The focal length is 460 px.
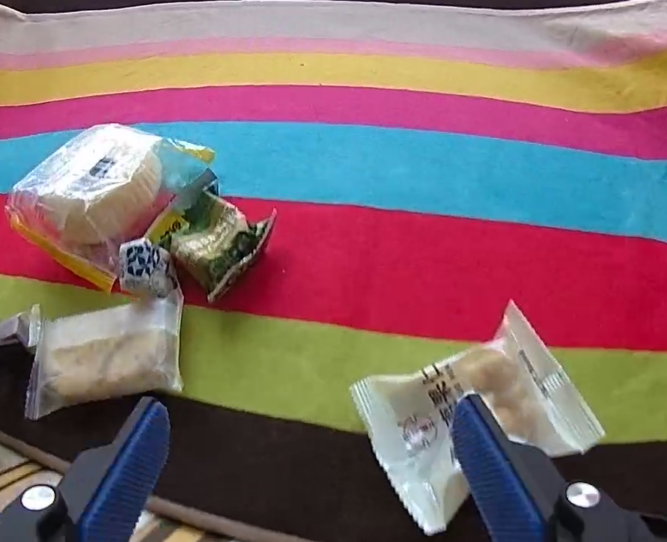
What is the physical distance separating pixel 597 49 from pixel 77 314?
1.287 feet

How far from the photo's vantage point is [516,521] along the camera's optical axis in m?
0.074

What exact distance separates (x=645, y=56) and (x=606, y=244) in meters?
0.175

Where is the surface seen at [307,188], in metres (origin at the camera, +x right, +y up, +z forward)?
(-0.014, 0.044, 0.243)

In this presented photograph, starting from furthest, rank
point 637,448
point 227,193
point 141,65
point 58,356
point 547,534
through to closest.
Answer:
point 141,65
point 227,193
point 58,356
point 637,448
point 547,534

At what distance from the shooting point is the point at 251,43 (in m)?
0.336

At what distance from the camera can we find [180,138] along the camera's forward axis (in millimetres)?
278

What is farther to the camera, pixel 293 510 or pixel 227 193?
pixel 227 193

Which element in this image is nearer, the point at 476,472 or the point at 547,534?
the point at 547,534

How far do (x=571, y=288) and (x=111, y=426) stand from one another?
218 millimetres

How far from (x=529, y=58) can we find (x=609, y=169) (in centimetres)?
11.9

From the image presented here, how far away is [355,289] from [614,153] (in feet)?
0.623

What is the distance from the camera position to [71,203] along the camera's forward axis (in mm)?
195

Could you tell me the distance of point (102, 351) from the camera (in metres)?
0.180

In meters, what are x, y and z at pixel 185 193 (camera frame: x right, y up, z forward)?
(-0.074, 0.039, 0.222)

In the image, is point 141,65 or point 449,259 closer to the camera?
point 449,259

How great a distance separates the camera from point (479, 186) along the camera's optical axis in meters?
0.236

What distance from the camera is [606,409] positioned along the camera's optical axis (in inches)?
6.47

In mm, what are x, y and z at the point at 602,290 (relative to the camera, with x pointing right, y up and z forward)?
(130, -8, 196)

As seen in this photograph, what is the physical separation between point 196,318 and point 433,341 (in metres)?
0.106

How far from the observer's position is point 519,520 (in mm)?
73

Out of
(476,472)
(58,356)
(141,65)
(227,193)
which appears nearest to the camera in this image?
(476,472)

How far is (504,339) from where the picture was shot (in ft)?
0.539
